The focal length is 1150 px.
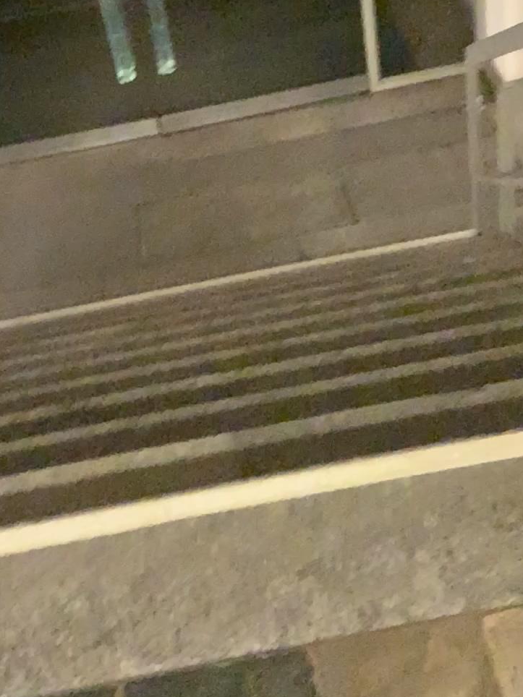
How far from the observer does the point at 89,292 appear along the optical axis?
4.86m

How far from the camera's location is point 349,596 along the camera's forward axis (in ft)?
5.67

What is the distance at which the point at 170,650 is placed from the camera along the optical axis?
1705mm

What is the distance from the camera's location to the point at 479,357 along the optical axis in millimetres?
2547

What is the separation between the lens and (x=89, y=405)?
288 centimetres

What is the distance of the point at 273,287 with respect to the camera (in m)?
4.25

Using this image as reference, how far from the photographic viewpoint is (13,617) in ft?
5.88

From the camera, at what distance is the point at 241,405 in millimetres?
2568

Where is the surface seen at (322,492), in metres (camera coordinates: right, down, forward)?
(0.10, 0.23, 1.89)

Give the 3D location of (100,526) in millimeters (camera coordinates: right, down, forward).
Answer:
(-262, 286, 1902)

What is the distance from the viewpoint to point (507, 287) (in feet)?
11.0

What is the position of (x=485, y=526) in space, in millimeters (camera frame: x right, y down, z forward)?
(338, 265, 1798)
